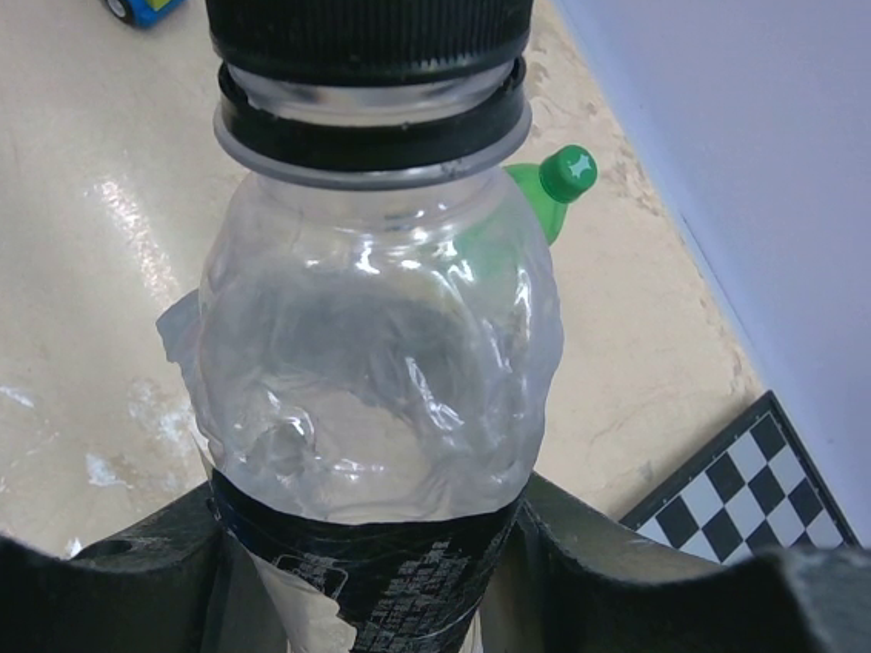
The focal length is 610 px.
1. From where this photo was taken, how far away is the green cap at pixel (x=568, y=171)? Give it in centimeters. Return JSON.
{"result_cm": 36.2}
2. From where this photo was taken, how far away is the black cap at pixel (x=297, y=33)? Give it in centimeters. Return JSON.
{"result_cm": 4.6}
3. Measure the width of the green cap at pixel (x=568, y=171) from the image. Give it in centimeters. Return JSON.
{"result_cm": 3.4}
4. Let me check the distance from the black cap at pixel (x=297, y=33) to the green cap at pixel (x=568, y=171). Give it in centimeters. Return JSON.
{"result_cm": 34.7}
